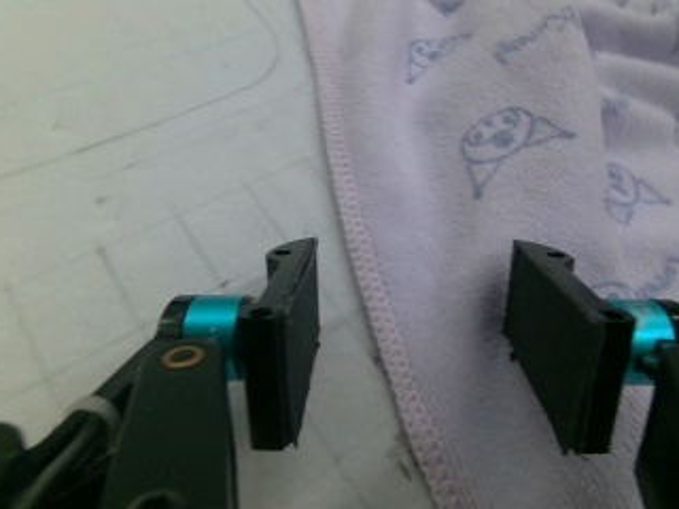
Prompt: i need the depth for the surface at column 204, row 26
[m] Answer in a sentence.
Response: I'd estimate 0.165 metres.

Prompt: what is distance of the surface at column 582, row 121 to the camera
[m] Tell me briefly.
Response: About 0.119 metres from the camera.

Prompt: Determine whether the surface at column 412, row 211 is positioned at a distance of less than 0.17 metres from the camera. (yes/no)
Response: Yes.

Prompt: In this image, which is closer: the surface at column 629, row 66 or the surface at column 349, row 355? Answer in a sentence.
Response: The surface at column 349, row 355 is in front.

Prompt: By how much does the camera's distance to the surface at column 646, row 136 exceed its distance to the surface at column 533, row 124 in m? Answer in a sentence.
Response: The surface at column 646, row 136 is 0.036 metres farther back.

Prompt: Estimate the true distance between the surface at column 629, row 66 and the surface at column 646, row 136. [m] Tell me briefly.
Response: About 0.032 metres, straight-line.

